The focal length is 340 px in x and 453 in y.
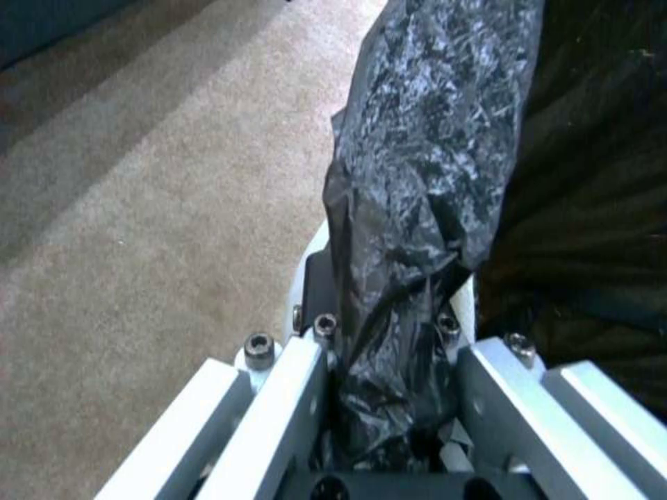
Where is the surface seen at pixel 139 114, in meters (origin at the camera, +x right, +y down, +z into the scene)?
(-0.342, -0.177, 0.605)

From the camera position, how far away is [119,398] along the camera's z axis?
1.326 feet

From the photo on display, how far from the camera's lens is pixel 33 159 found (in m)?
0.511

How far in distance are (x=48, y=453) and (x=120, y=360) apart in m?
0.093

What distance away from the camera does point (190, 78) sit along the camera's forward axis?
0.682 metres

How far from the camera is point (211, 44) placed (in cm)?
74.5

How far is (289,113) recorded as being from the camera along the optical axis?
2.334ft

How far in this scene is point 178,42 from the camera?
0.721m

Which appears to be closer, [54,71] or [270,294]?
[270,294]

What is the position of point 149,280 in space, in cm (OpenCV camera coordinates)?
(-25.5, 3.6, 47.6)

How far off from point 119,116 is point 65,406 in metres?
0.377

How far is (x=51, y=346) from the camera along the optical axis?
0.409 m

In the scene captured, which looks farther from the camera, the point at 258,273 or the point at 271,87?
the point at 271,87

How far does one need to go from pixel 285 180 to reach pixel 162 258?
0.234 meters

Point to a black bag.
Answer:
[424, 173]

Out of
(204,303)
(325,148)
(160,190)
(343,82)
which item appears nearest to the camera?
(204,303)

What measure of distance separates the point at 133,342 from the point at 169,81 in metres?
0.409

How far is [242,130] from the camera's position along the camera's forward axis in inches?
25.80
